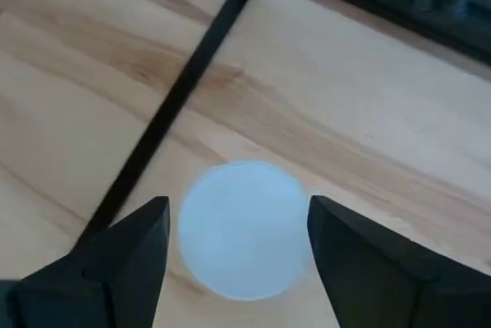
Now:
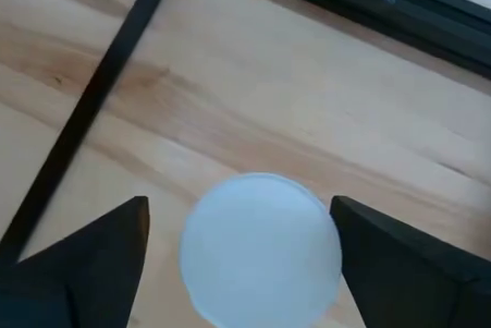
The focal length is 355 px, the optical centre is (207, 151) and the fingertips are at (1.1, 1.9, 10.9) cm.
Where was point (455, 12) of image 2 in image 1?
out of view
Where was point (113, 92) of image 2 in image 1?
[195, 91]
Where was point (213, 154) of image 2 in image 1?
[280, 150]
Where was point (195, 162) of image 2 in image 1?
[263, 157]
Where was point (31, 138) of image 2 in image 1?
[120, 128]
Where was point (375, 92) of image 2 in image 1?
[436, 102]
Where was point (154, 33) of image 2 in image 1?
[233, 39]
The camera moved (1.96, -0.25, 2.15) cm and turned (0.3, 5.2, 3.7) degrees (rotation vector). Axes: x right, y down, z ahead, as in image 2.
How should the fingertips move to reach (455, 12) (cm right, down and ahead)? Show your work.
In image 1: out of view, so can't triangulate
Depth: about 17.1 cm
Right of the camera: about 12.1 cm
Down from the camera: about -6.8 cm
From the fingertips = (right, down, depth) - fingertips = (12.1, -6.8, 17.1) - (1.1, 1.9, 10.9) = (11.0, -8.7, 6.2) cm
Between the fingers? no
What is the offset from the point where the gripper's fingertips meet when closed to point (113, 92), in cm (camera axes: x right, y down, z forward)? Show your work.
In image 1: (195, 91)
Lens distortion: small
Without the rotation = (195, 91) rotated by (-0.3, -5.2, -3.7) degrees = (159, 94)
Disparity in x = 159 - 113 = 46 px
Pixels from centre = 159 - 207 = -48 px
Depth = (focal length * move right - pixels from centre * move ahead) / disparity = (355 * 1.96 - (-48) * 2.15) / 46 = (695.8 - (-103.2)) / 46 = 799 / 46 = 17.4 cm
Right of the camera = (x - centre x) * depth / focal length = (113 - 207) * 17.4 / 355 = -4.6 cm
Down from the camera = (y - centre y) * depth / focal length = (92 - 151) * 17.4 / 355 = -2.9 cm
From the fingertips = (right, down, depth) - fingertips = (-4.6, -2.9, 17.4) - (1.1, 1.9, 10.9) = (-5.7, -4.8, 6.5) cm
Between the fingers? no
